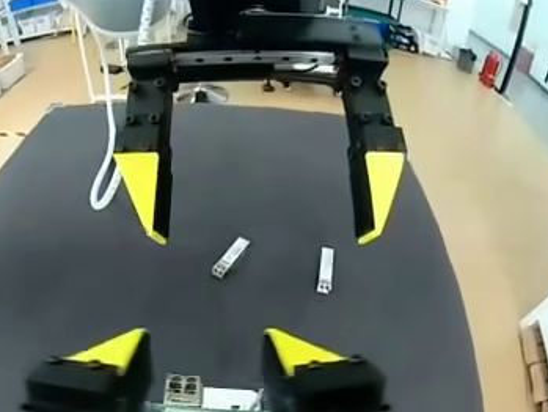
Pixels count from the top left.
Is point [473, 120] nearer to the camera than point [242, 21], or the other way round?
point [242, 21]
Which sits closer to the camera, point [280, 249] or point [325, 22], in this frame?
point [325, 22]
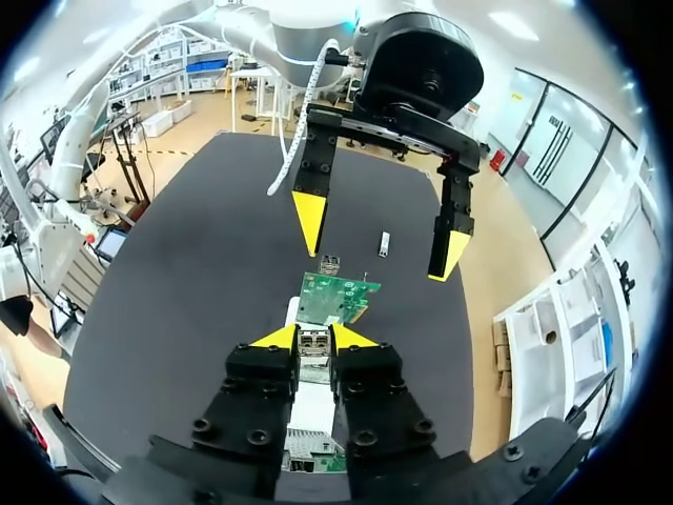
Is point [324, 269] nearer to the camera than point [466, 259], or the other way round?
point [324, 269]
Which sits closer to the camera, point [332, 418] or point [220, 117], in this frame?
point [332, 418]
